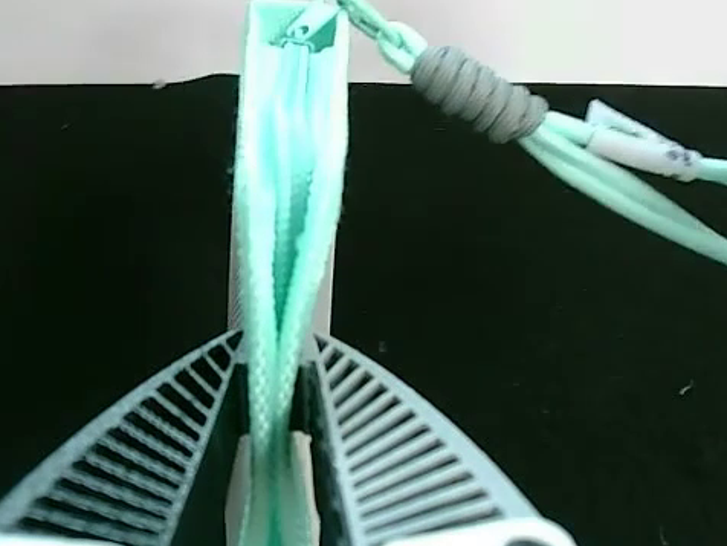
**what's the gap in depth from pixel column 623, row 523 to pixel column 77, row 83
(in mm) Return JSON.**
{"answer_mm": 74}

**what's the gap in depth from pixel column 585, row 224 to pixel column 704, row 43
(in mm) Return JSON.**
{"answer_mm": 51}

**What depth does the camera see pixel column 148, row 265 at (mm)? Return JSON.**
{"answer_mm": 302}

